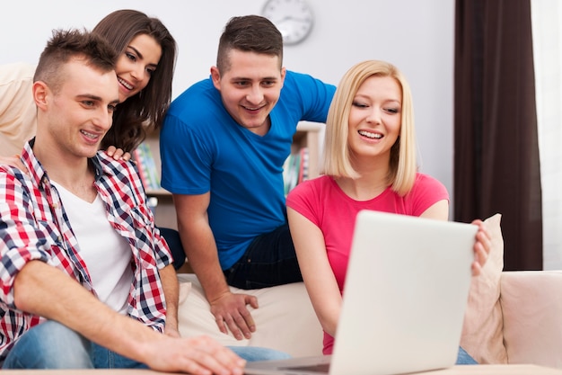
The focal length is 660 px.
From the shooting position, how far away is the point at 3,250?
3.83 ft

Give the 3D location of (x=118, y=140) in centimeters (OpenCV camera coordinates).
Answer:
(-50, -14, 202)

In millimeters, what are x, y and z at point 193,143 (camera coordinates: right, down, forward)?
(-270, -136, 2023)

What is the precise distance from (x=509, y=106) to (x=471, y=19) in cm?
61

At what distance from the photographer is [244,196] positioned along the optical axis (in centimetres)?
215

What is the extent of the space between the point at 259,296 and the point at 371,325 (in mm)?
1235

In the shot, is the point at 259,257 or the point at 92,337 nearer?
the point at 92,337

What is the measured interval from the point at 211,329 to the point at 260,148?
602 mm

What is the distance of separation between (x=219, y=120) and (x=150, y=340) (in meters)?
1.13

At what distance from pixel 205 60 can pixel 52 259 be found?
8.11 feet

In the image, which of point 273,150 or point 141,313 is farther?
point 273,150

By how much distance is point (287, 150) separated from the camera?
7.46 feet

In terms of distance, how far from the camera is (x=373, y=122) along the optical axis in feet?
5.33

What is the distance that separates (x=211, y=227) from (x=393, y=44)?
2111mm

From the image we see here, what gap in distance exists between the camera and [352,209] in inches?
65.6

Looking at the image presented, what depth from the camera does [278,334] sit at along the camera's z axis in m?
1.93

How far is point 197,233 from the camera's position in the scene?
205 cm

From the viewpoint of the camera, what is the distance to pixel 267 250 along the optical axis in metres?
2.11

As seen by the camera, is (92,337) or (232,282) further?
(232,282)

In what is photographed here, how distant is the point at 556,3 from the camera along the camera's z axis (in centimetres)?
280

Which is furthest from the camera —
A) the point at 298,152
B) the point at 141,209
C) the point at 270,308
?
the point at 298,152

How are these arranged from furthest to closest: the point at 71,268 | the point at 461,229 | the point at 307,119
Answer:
the point at 307,119
the point at 71,268
the point at 461,229

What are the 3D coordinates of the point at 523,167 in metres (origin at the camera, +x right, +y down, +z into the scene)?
(1.07, -0.09, 2.89)
